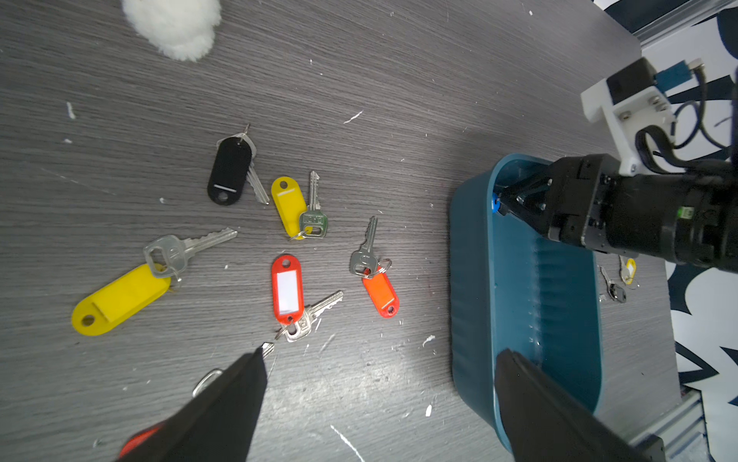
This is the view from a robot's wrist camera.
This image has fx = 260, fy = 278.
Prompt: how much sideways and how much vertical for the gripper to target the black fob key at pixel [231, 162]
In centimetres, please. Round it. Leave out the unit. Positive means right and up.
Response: [-10, 4]

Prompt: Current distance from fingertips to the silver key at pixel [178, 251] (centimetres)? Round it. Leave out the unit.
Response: 16

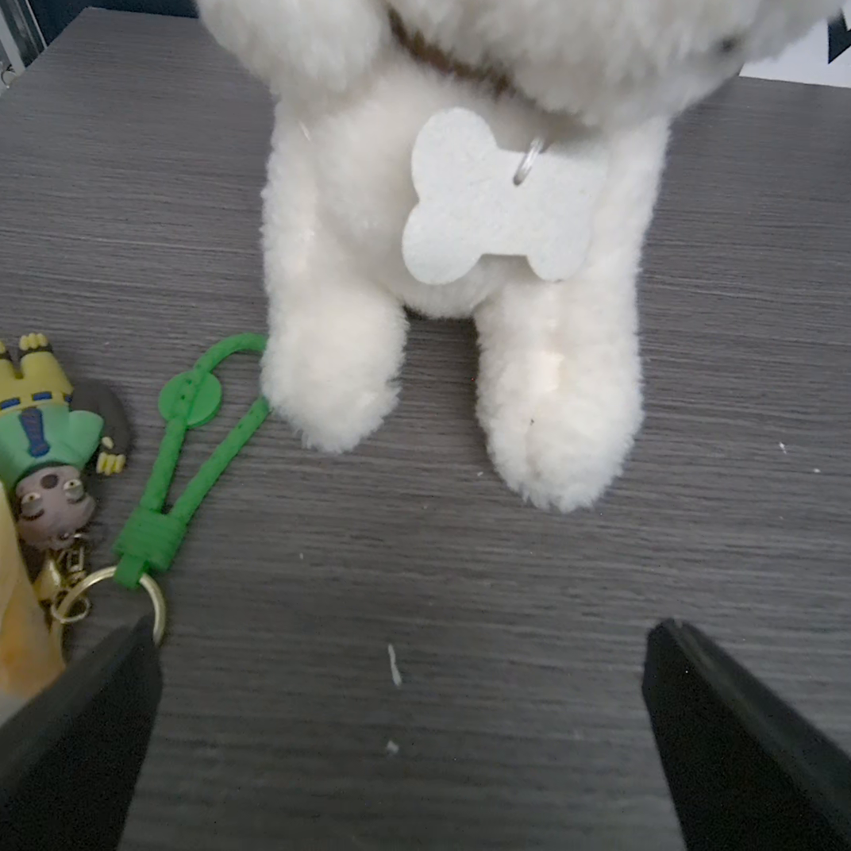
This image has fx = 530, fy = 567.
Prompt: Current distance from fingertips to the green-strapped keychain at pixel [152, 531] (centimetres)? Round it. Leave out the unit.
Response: 10

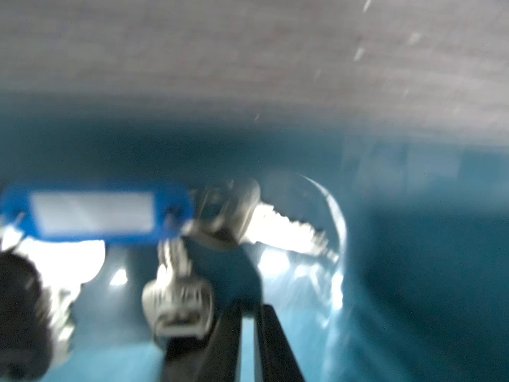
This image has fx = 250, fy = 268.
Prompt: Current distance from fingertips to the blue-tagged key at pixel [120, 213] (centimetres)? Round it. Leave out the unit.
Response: 6

